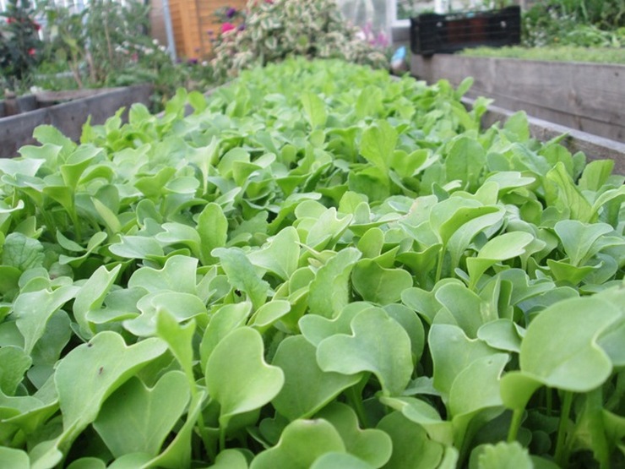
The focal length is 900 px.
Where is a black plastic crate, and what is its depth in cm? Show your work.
Location: (464, 30)
Endpoints: (410, 36), (520, 24)
Size in pixels = √((520 − 410)² + (36 − 24)²) = 111 px
True size ≈ 56.2 cm
Depth = focal length × true size / size in pixels = 900 × 56.2 / 111 = 455.7 cm
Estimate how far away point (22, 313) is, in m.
1.202
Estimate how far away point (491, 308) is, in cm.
114.2
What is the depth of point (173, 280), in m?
1.229
